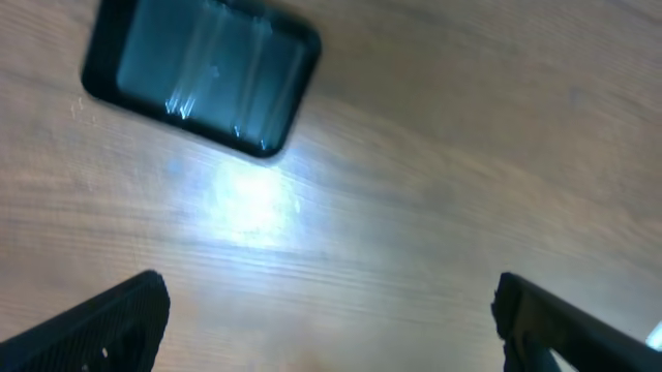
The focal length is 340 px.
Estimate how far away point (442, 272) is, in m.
0.413
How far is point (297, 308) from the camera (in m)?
0.398
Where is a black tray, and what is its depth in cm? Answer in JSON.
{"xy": [199, 62], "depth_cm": 32.3}
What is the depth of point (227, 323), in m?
0.390
